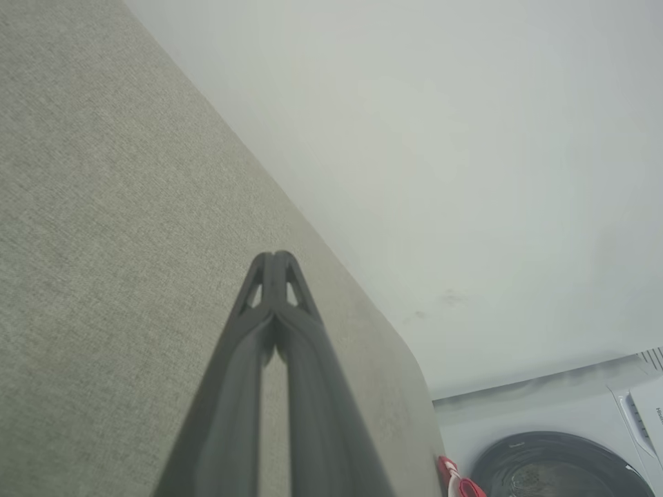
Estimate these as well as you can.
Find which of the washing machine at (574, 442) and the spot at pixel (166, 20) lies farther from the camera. washing machine at (574, 442)
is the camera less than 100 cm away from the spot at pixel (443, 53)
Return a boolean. True
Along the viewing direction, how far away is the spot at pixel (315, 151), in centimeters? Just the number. 63.7
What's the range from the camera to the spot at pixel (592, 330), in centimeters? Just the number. 100.9
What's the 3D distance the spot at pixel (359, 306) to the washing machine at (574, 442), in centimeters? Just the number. 90.6
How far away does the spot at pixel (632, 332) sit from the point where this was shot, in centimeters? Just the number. 101.8
